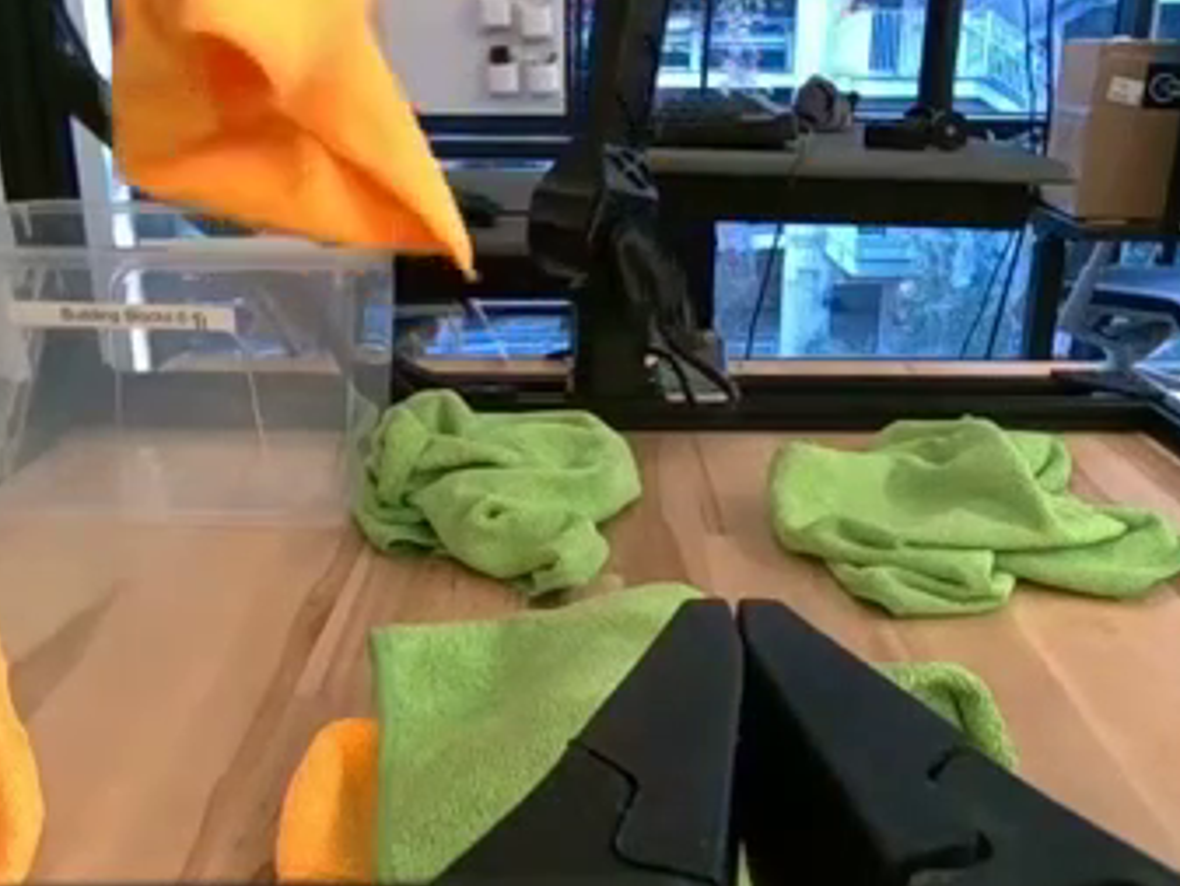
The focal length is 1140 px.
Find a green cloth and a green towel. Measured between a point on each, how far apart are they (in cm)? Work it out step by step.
Green cloth: at (495, 485), depth ~ 56.9 cm
Green towel: at (940, 516), depth ~ 57.3 cm
Offset in the image plane ~ 22.4 cm
Depth offset = 57.3 - 56.9 = 0.4 cm
Distance = sqrt(offset in the image plane**2 + depth offset**2) = sqrt(22.4**2 + 0.4**2) = 22.4 cm
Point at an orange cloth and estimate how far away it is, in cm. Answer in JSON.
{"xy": [323, 831], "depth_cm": 35.0}
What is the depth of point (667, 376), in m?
0.794
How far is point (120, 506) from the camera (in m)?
0.604
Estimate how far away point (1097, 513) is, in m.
0.590
